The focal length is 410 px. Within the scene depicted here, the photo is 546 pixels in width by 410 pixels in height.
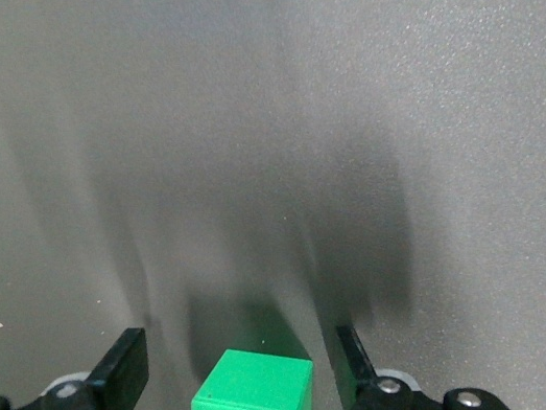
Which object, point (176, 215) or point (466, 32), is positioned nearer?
point (466, 32)

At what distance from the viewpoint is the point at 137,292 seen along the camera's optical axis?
0.539 feet

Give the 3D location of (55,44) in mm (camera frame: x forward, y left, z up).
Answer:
(158, 86, 64)

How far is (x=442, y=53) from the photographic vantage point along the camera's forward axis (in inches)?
5.11

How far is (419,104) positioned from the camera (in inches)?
5.24

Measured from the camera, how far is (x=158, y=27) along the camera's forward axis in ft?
0.487

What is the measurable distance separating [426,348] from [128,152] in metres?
0.132

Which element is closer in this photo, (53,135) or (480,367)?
(480,367)

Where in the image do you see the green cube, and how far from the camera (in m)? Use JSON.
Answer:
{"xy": [251, 407], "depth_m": 0.122}

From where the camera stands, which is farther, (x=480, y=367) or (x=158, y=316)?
(x=158, y=316)

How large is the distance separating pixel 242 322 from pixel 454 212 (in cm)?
8.7

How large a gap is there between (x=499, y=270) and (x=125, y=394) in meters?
0.130

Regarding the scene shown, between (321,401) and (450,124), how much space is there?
11.0 centimetres

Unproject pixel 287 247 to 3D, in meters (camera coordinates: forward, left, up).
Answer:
(0.149, -0.005, -0.016)

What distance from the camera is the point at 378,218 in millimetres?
141

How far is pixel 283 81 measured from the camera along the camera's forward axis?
0.141m

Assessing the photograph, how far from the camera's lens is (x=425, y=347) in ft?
0.468

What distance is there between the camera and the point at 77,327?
17.3 centimetres
